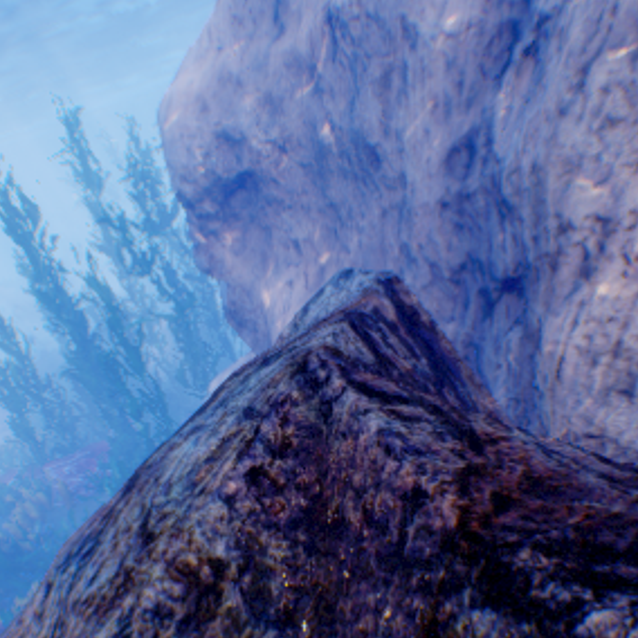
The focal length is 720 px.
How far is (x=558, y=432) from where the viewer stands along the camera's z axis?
504 cm

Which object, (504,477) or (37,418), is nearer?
(504,477)

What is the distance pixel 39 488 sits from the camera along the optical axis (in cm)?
1440

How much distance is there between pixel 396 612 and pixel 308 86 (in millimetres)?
8334

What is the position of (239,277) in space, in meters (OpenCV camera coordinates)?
(-1.17, -0.53, 10.63)

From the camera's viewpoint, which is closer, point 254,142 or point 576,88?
point 576,88

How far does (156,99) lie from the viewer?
78.9 m

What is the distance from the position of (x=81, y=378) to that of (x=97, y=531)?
42.0 feet

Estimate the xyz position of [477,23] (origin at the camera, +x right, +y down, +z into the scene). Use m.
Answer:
(1.43, -2.62, 7.14)

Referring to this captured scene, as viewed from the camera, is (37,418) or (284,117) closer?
(284,117)

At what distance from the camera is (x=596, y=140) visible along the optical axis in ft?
16.7

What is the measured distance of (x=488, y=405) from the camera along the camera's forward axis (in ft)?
12.9

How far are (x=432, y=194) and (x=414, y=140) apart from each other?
67 centimetres

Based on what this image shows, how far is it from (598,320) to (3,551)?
12102 millimetres

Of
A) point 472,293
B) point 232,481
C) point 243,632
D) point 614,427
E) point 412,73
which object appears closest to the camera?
point 243,632

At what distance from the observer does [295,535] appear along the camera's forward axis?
2.18m

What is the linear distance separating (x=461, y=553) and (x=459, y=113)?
604cm

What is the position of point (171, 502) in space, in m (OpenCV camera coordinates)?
(-0.50, 0.62, 2.33)

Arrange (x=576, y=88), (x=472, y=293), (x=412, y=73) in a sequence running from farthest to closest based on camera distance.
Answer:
(x=412, y=73) → (x=472, y=293) → (x=576, y=88)

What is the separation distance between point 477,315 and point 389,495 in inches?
200

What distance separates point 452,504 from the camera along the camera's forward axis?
197 cm

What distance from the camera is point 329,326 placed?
3.26 m

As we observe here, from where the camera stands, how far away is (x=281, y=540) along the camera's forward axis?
2160 millimetres
